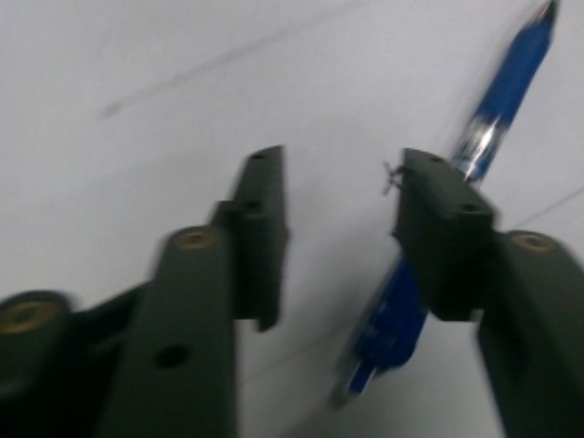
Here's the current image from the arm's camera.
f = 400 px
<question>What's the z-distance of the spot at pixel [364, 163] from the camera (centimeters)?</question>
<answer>Estimated at 12.8 centimeters.</answer>
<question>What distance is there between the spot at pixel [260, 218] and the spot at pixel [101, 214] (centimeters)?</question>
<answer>Close to 6.8 centimeters.</answer>
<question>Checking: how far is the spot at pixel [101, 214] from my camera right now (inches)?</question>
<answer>It's about 4.8 inches away.</answer>
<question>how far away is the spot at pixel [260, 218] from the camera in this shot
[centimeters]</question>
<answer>Roughly 7.9 centimeters.</answer>
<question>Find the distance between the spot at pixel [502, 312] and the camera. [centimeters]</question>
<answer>About 6.8 centimeters.</answer>
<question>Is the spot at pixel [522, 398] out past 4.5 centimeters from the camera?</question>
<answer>yep</answer>
